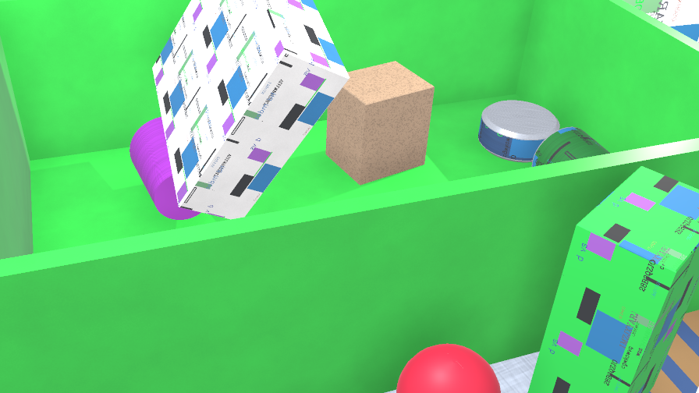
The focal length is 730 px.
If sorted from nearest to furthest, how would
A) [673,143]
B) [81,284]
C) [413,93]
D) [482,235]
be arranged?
[81,284], [482,235], [673,143], [413,93]

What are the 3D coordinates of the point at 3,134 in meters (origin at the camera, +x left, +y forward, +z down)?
(0.268, 0.566, -0.048)

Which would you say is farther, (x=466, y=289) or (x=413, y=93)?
(x=413, y=93)

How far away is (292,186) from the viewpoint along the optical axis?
73.2 centimetres

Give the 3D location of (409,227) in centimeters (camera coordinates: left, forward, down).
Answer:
(-3.6, 44.3, 1.9)

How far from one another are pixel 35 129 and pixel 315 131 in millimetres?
291

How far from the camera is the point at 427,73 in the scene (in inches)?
33.85

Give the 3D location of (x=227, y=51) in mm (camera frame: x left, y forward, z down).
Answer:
(98, 589, -116)

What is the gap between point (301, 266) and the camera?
430 millimetres

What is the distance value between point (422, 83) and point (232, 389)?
0.381 metres

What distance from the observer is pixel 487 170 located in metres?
0.776

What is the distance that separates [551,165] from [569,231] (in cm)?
5.5

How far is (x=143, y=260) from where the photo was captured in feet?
1.271

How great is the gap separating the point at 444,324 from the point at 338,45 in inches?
15.44

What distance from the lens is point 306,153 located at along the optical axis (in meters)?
0.785

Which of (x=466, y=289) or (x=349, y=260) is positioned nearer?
(x=349, y=260)

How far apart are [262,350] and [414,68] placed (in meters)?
0.479

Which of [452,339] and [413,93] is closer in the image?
[452,339]

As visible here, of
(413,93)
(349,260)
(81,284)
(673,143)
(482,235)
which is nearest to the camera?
(81,284)

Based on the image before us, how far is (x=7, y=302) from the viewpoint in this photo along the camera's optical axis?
372 mm

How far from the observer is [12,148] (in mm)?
608

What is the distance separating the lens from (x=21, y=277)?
0.366 metres

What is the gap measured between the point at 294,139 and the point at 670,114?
1.183 feet
